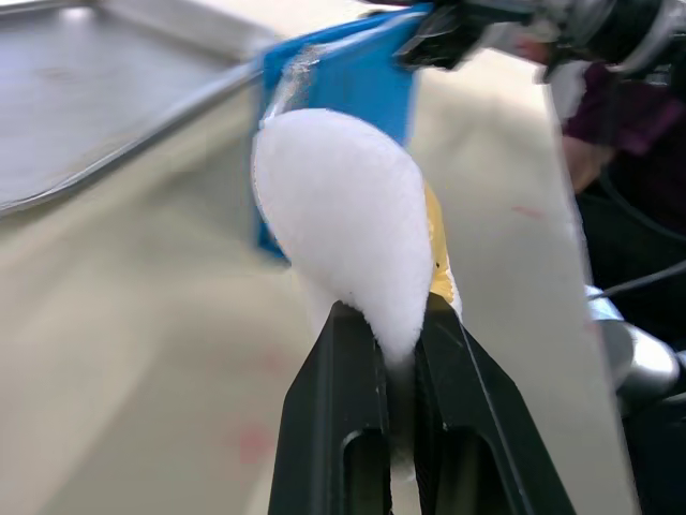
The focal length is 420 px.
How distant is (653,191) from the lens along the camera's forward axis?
0.840 m

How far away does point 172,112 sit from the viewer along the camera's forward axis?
0.245 m

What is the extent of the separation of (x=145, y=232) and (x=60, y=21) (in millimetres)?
274

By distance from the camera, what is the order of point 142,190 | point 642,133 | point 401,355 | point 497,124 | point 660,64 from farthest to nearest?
1. point 642,133
2. point 497,124
3. point 660,64
4. point 142,190
5. point 401,355

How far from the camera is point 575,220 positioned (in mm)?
284

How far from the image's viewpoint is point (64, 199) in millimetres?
178

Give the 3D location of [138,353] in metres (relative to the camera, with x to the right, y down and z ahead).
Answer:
(-0.067, 0.031, 0.136)

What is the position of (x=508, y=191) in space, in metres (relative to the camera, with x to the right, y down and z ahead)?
(0.113, -0.045, 0.292)

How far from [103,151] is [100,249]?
0.222ft

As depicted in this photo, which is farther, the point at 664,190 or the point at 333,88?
the point at 664,190

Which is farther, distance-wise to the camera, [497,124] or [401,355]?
[497,124]

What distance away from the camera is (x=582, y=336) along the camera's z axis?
0.197 m

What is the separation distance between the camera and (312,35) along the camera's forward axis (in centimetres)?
15.8

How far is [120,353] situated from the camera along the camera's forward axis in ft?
0.439

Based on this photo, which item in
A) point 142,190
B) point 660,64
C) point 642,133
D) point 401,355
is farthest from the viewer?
point 642,133

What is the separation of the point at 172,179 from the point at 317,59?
0.100 metres

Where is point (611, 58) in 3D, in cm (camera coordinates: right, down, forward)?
(20.4, -15.2, 32.0)

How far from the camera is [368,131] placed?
0.246 ft

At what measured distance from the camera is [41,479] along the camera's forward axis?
10.4 cm

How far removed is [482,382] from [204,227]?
0.497 ft

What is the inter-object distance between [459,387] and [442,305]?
0.051ft

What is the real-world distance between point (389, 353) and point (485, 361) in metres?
0.015

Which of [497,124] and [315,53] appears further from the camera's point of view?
[497,124]
